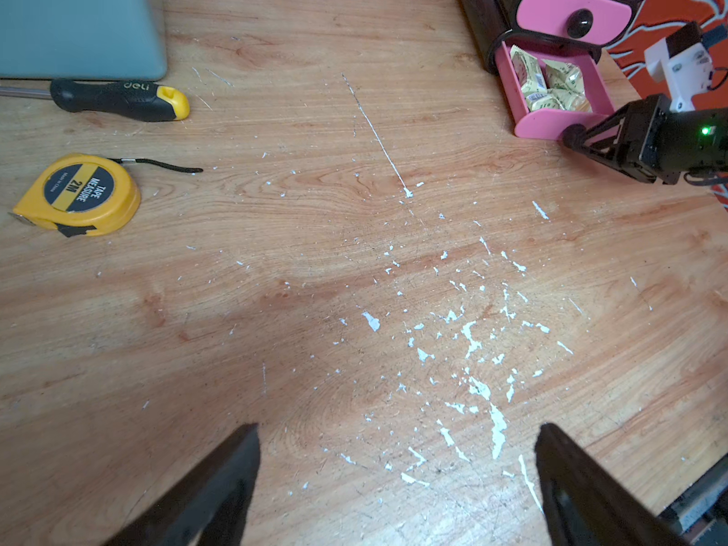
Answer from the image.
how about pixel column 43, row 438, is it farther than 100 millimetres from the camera yep
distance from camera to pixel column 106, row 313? Its depth is about 238 millimetres.
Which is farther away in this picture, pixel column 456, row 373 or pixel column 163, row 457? Pixel column 456, row 373 is further.
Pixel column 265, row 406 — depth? Estimated at 232 millimetres.
